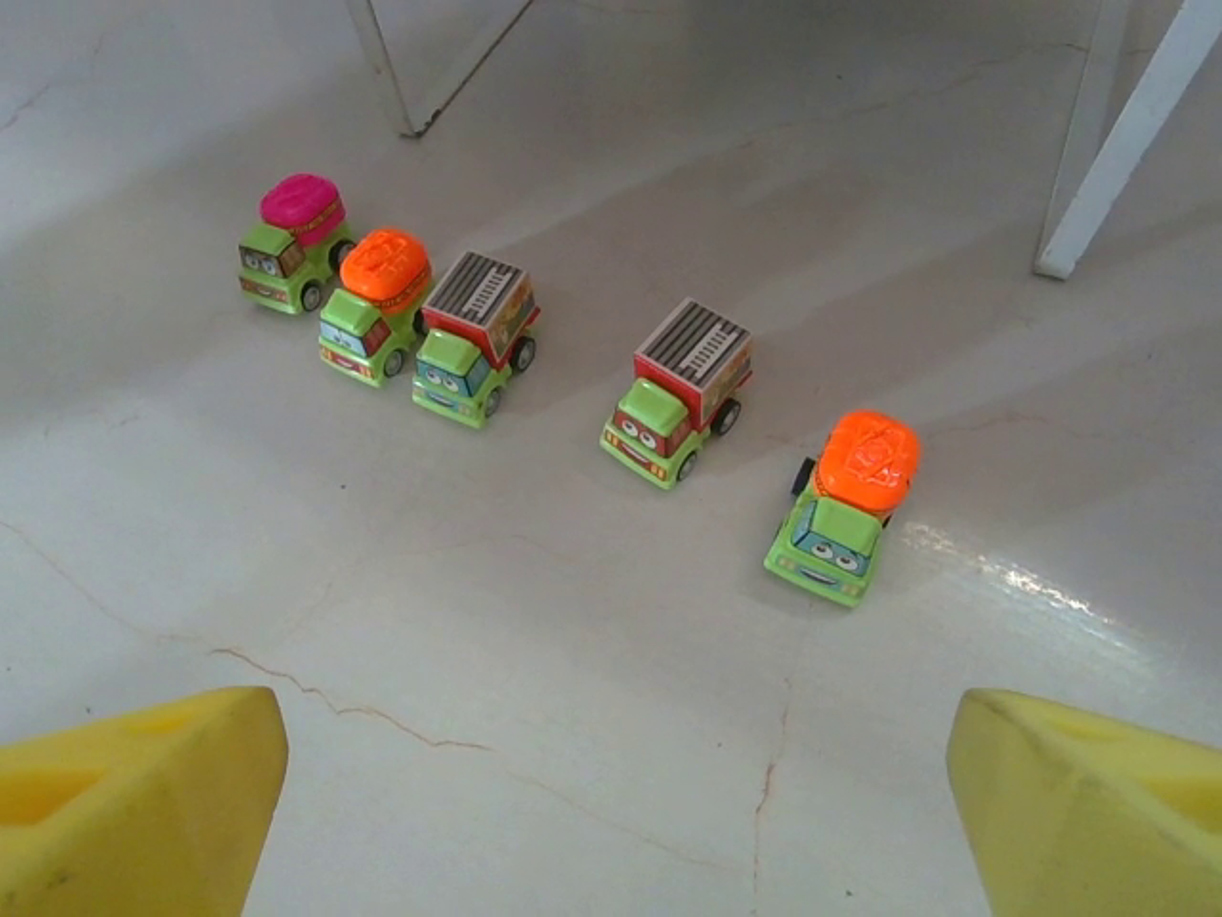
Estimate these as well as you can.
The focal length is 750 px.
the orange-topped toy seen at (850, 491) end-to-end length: 0.054 meters
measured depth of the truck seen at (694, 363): 0.228 meters
